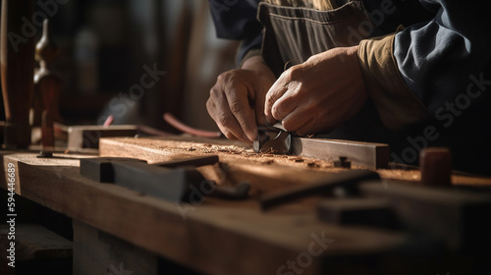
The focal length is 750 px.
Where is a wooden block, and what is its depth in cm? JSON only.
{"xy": [146, 178], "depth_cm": 81.3}
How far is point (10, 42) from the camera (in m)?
1.208
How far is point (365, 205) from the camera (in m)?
0.696
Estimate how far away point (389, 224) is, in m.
0.696
